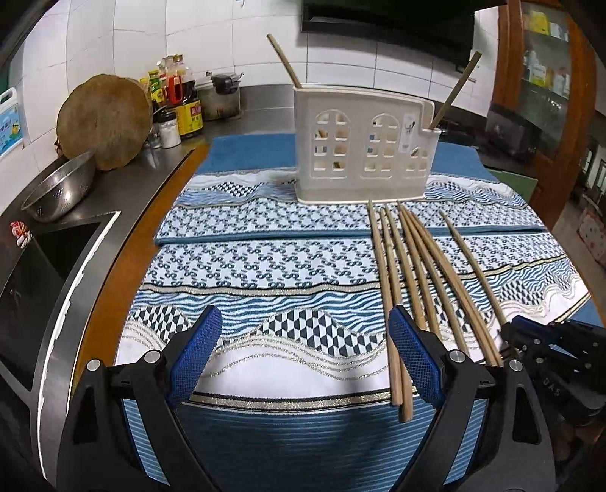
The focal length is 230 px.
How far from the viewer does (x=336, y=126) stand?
228 millimetres

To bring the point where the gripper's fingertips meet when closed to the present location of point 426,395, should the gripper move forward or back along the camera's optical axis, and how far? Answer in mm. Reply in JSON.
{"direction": "back", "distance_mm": 67}

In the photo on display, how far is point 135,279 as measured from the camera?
20.4 centimetres

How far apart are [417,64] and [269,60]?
73.2 cm

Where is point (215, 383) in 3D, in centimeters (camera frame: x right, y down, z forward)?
(-6.5, 10.0, 13.7)

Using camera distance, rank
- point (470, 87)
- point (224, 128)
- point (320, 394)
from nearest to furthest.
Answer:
point (320, 394)
point (224, 128)
point (470, 87)

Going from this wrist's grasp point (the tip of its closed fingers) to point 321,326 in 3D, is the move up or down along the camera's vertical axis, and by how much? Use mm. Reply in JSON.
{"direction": "down", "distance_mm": 29}

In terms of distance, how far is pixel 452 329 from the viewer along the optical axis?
0.167 metres

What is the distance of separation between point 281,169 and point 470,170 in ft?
1.420

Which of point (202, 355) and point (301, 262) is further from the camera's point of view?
point (301, 262)

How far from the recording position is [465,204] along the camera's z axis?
30.7cm

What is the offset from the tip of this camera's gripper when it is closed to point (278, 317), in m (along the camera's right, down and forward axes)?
(-0.022, 0.024, 0.052)

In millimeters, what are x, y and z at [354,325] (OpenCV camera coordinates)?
(39, 65, 178)

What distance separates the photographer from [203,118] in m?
0.751

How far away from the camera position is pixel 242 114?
2.760ft

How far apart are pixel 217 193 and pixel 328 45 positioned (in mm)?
961

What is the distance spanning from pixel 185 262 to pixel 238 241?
2.51 inches

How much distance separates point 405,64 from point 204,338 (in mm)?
1301

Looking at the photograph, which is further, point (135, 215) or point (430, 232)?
point (135, 215)

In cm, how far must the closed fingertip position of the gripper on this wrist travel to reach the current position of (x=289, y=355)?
5.6

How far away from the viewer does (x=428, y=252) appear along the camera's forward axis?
239mm

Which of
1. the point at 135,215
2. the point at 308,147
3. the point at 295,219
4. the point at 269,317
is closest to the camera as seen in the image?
the point at 269,317

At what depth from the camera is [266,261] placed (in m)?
0.225

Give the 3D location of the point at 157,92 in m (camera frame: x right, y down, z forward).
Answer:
(-0.509, -0.524, 0.551)

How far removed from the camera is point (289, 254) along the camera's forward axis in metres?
0.232

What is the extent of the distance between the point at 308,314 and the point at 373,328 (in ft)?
0.179

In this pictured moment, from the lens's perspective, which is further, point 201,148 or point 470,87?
point 470,87
